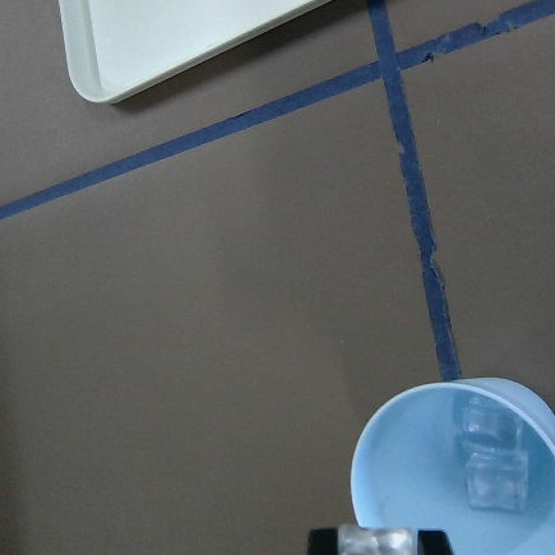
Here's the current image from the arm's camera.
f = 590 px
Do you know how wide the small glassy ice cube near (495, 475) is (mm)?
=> About 26 millimeters
